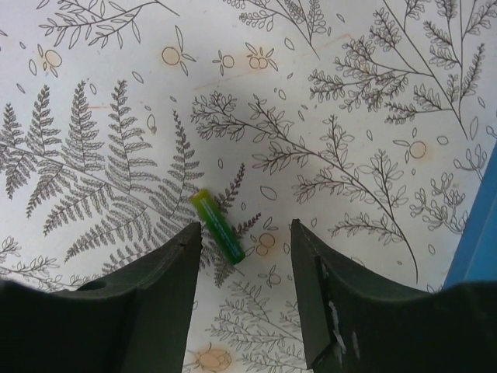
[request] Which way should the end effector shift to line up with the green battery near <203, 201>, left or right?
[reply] Left.
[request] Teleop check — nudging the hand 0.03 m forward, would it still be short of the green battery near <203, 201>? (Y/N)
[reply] N.
